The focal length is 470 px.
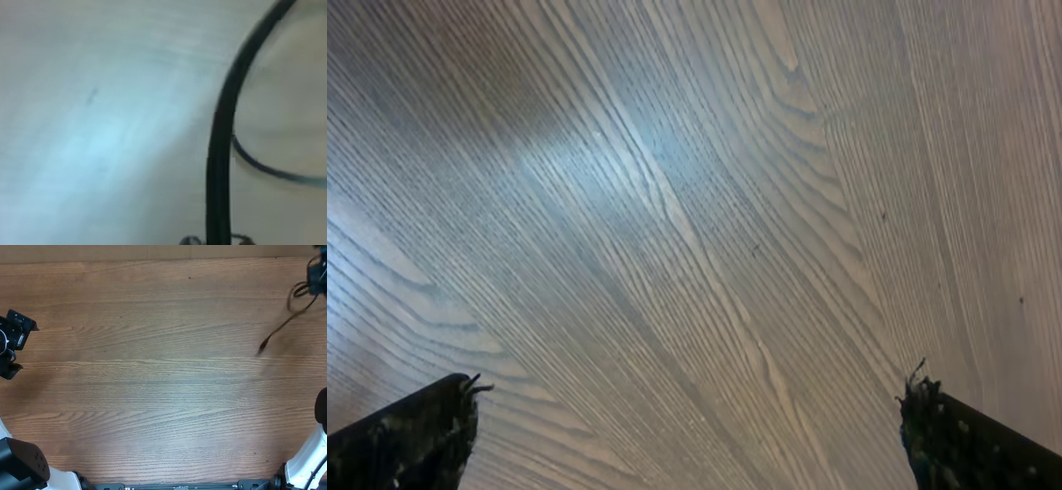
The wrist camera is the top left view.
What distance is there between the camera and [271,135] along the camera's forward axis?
0.328 metres

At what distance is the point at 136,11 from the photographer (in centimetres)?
33.2

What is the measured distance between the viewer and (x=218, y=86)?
33.0 cm

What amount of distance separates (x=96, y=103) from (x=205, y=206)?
0.338ft

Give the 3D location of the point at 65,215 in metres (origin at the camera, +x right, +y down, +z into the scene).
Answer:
(-0.063, 0.061, 0.325)

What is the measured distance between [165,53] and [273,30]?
8.1 centimetres

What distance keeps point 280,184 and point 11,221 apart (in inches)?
7.13

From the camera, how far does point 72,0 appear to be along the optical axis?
13.07 inches

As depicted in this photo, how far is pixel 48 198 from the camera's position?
12.79 inches

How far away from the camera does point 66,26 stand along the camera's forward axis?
33.1 cm

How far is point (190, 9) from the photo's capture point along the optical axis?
1.091ft

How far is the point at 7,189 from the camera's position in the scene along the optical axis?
32.5cm

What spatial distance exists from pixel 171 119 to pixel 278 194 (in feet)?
0.304

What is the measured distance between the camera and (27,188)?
325 mm

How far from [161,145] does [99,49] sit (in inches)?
3.12

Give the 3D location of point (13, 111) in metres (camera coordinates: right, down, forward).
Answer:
(-0.098, -0.008, 0.328)

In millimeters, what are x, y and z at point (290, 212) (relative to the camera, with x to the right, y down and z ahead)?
(91, 64, 326)

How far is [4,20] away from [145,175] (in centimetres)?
14.2
